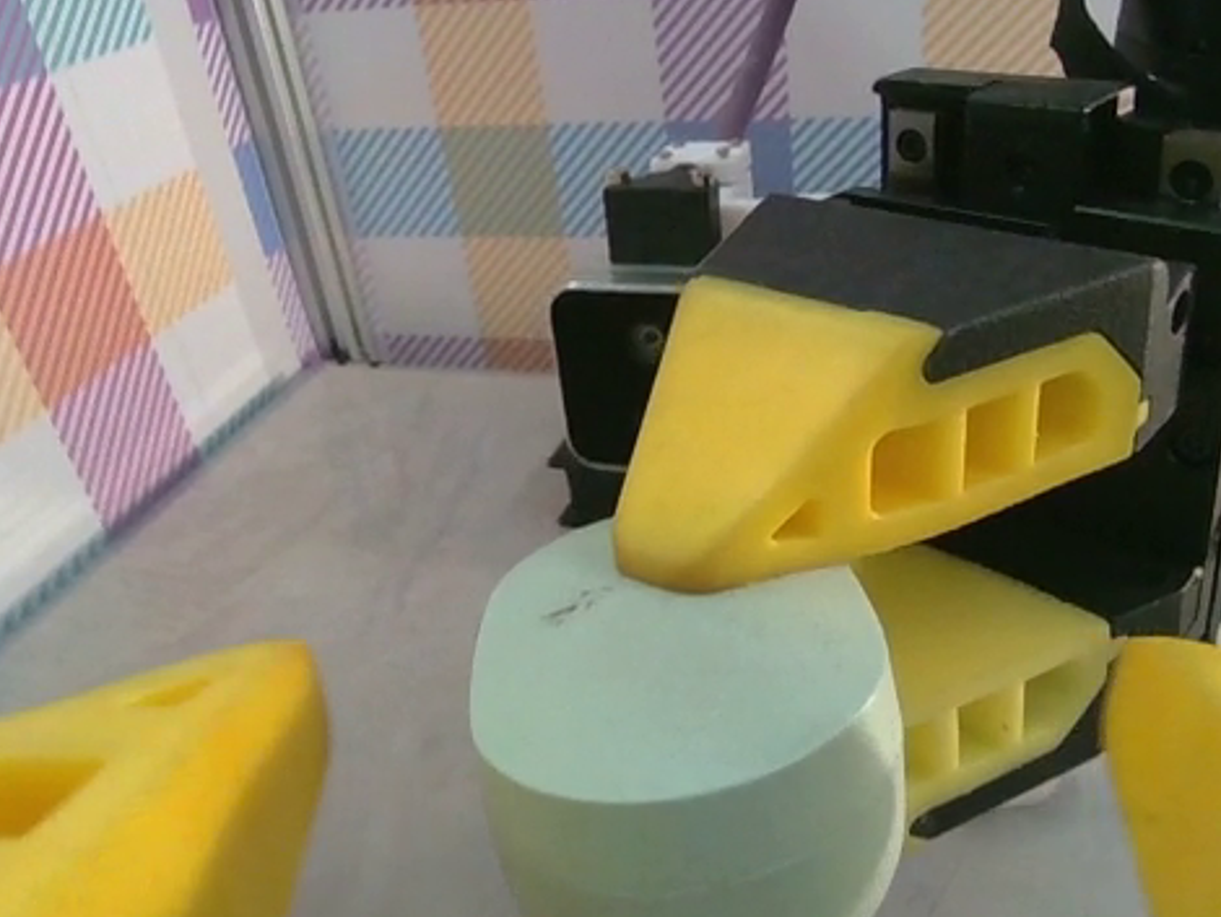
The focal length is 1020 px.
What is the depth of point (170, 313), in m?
0.68
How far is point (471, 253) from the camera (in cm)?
79.6
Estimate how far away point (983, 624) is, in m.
0.14
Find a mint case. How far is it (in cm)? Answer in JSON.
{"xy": [674, 731], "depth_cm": 8.9}
